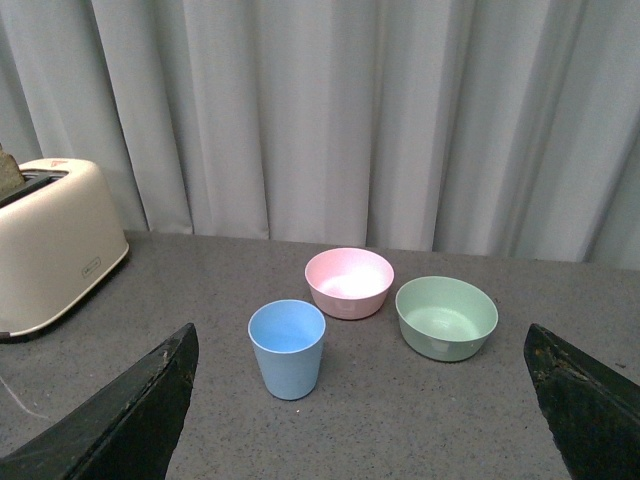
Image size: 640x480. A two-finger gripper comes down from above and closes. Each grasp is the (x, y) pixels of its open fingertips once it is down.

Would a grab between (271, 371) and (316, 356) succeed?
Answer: No

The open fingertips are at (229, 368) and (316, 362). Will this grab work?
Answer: No

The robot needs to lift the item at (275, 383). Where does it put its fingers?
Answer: [[244, 371], [335, 359]]

